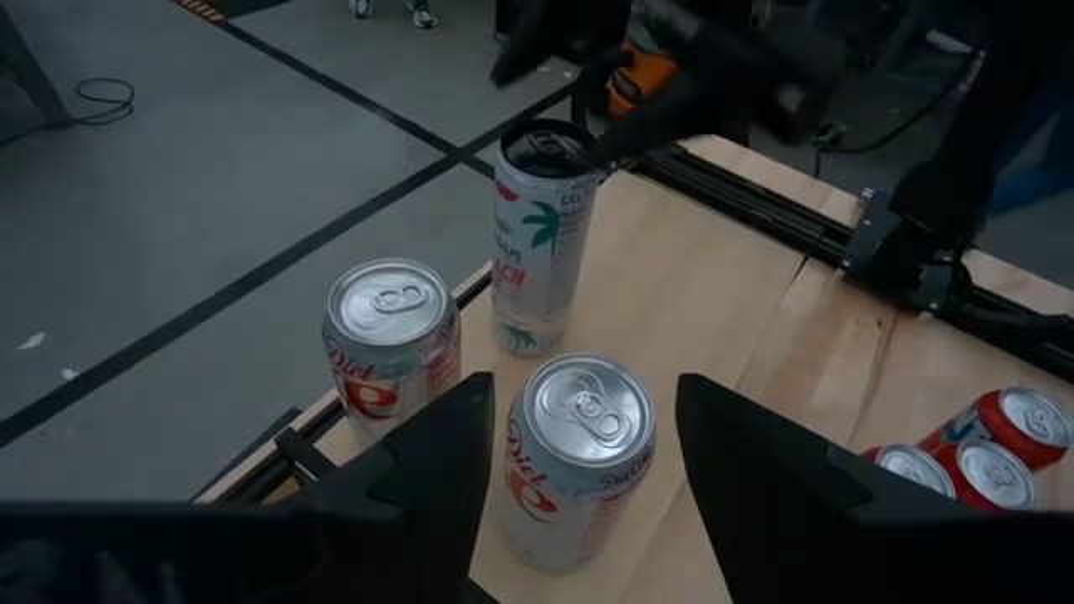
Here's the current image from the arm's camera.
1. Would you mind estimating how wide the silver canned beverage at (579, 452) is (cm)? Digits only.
5.9
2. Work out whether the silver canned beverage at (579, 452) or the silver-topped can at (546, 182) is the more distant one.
silver-topped can
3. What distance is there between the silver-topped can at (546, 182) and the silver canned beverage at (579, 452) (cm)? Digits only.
13.1
